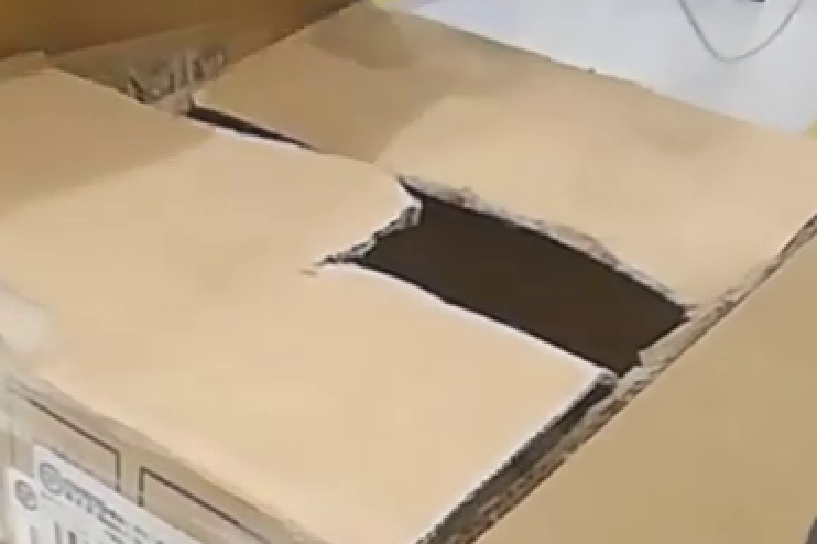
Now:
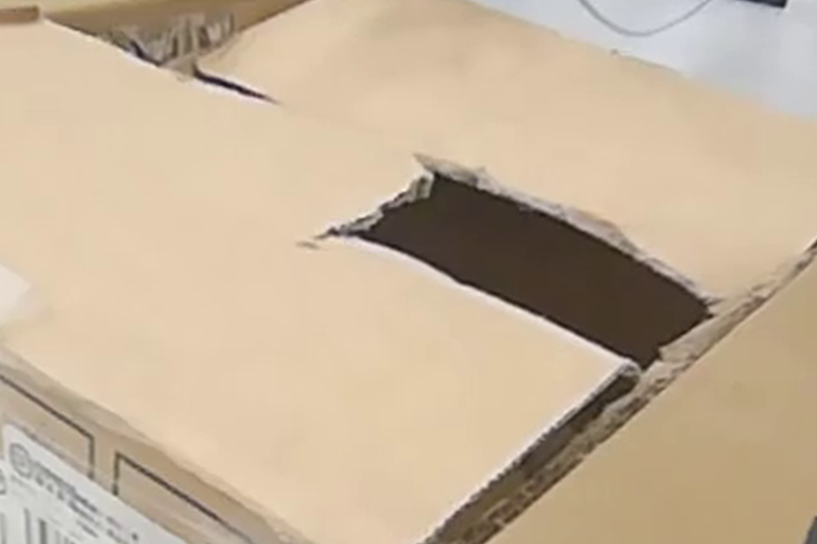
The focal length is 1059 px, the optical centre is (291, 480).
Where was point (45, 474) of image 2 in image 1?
[73, 490]
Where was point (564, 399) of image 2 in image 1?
[550, 404]
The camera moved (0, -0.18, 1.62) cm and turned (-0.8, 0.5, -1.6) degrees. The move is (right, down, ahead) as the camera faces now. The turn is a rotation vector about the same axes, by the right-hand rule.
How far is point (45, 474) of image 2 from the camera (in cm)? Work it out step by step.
Same point in image 1: (73, 490)
Lens distortion: small
With the camera's turn undone = (73, 490) rotated by (0.8, -0.5, 1.6) degrees = (63, 469)
Shift in x = 63 - 45 = 18 px
Pixels from centre = 63 - 291 = -228 px
Depth = (focal length * move right - pixels from centre * move ahead) / shift = (1059 * 0 - (-228) * 1.62) / 18 = (0 - (-369.36)) / 18 = 369.36 / 18 = 20.5 cm
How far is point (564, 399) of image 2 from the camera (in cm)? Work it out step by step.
Same point in image 1: (550, 404)
Lens distortion: small
With the camera's turn undone = (550, 404) rotated by (0.8, -0.5, 1.6) degrees = (543, 396)
Shift in x = 543 - 564 = -21 px
Pixels from centre = 543 - 291 = 252 px
Depth = (focal length * move right - pixels from centre * move ahead) / shift = (1059 * 0 - 252 * 1.62) / (-21) = (0 - 408.24) / (-21) = -408.24 / (-21) = 19.4 cm
